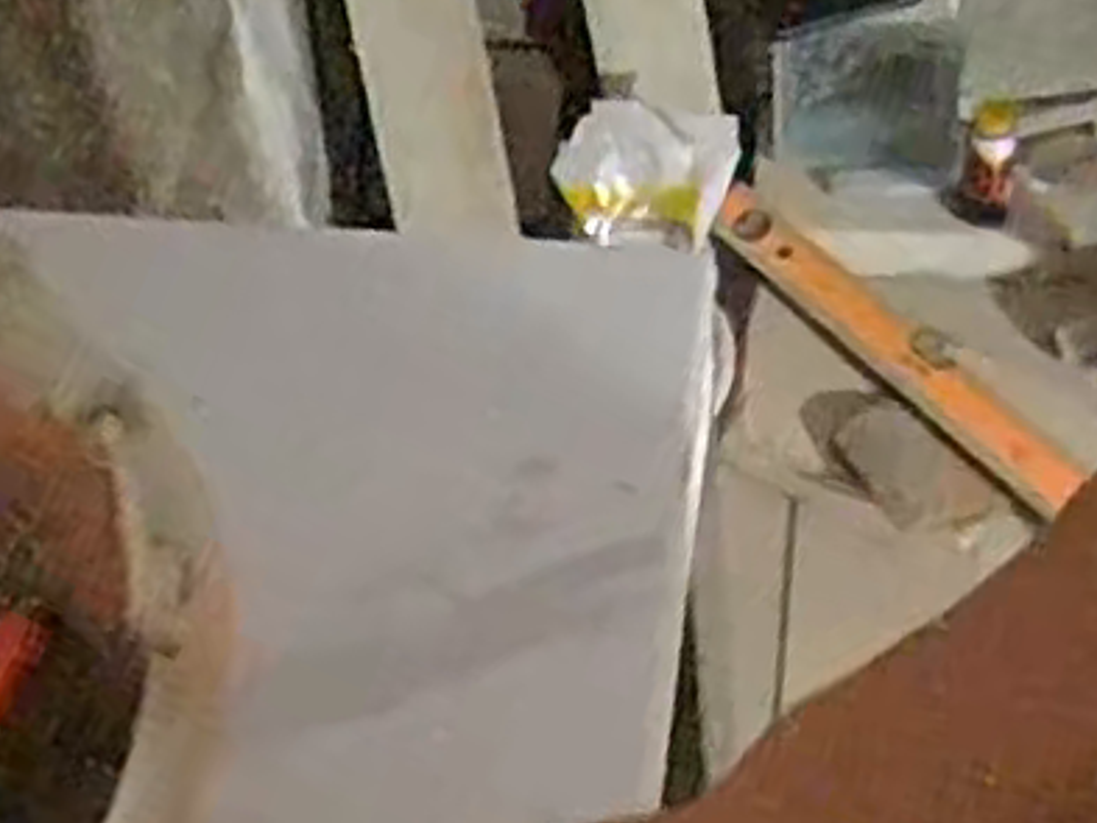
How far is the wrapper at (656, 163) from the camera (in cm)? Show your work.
Opposite edges: (549, 172), (735, 172)
Physical size ≈ 18.8 cm
Size in pixels = 735 - 549 = 186 px
Focal length ≈ 1750 px
Distance from the camera = focal length · physical size / size in pixels = 1750 · 18.8 / 186 = 176.9 cm
